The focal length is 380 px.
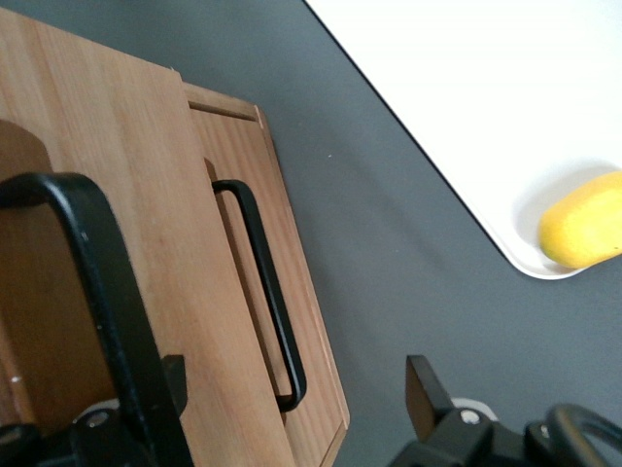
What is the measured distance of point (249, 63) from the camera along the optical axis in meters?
0.37

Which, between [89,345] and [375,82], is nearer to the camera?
[89,345]

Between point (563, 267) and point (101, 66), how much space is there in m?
0.34

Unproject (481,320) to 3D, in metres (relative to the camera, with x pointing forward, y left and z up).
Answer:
(0.333, -0.148, -0.077)

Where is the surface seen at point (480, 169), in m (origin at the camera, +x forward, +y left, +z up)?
(0.309, -0.136, 0.053)

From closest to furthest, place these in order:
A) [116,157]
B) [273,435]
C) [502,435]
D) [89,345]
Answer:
[502,435]
[89,345]
[116,157]
[273,435]

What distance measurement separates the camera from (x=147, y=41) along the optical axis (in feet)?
1.35

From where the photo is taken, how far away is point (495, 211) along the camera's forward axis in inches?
12.22

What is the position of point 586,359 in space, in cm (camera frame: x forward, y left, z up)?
(30.7, -22.4, -10.4)

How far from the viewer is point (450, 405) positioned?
4.08 inches

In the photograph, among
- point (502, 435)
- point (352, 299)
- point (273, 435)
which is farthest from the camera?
point (352, 299)

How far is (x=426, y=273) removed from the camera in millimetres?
344

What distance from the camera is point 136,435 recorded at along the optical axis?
9.8cm

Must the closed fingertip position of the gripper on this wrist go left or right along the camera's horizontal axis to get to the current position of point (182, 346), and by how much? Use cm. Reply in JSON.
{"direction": "left", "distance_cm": 5.0}

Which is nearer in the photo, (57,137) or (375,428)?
(57,137)

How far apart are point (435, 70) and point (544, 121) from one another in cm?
9.4

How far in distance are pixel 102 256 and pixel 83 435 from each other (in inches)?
1.75

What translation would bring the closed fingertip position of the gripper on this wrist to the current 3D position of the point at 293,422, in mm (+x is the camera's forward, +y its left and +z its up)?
(140, 8, -96)

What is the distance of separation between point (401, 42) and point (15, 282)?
1.030 feet

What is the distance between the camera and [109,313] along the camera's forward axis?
0.315 feet

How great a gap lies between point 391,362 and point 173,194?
10.93 inches

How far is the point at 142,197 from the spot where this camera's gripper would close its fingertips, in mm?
100

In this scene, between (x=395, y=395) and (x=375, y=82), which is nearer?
(x=375, y=82)

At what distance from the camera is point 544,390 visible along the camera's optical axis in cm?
32.3

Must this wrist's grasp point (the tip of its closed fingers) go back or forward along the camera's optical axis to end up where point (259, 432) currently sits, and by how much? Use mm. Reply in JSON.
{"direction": "forward", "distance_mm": 42}

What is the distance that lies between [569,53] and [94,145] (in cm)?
32.0

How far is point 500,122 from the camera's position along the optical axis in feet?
0.98
